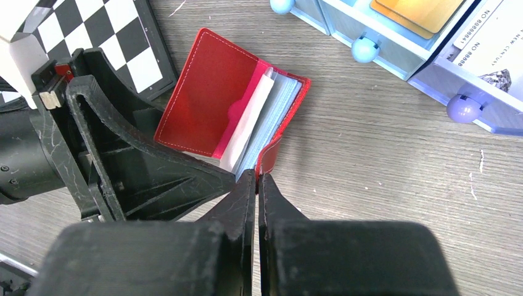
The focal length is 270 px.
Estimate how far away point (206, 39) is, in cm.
20.3
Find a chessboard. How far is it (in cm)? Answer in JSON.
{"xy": [111, 24], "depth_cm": 28.6}
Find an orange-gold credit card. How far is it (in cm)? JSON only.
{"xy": [396, 18], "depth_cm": 20.7}
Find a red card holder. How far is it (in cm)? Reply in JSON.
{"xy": [222, 72], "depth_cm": 22.4}
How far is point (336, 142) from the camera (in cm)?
23.6
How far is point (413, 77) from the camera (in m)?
0.191
